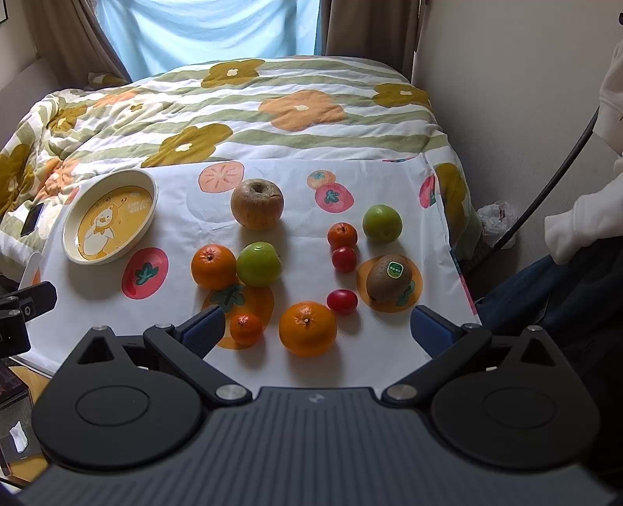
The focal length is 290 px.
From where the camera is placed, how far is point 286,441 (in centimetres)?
4.3

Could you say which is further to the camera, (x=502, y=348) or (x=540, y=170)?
(x=540, y=170)

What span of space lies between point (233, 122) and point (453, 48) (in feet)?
3.029

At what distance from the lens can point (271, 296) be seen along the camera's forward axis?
348 millimetres

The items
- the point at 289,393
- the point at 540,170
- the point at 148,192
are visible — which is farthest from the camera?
the point at 540,170

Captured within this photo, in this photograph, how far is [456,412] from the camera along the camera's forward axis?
4.6cm

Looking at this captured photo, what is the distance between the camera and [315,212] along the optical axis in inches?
16.69

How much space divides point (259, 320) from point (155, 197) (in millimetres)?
249

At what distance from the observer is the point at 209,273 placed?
324 mm

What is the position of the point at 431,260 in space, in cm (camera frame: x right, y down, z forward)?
(14.7, 2.5, 34.6)

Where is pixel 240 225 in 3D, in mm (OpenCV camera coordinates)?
(-106, -21, 407)

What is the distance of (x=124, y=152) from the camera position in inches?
31.98

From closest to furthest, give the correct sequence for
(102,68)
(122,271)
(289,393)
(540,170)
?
1. (289,393)
2. (122,271)
3. (540,170)
4. (102,68)

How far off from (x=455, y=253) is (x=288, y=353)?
660 mm

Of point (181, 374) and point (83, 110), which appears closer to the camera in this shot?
point (181, 374)

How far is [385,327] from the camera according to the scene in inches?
12.83

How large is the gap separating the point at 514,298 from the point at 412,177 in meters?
0.260

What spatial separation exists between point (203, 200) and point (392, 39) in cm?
138.4

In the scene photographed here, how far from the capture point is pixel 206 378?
6.2cm

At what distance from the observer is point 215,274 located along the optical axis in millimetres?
326

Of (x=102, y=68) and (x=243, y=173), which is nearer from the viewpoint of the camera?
(x=243, y=173)

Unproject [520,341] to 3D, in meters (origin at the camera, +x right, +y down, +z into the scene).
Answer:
(0.065, 0.032, 0.070)

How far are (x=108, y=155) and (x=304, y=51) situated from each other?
1.193 meters
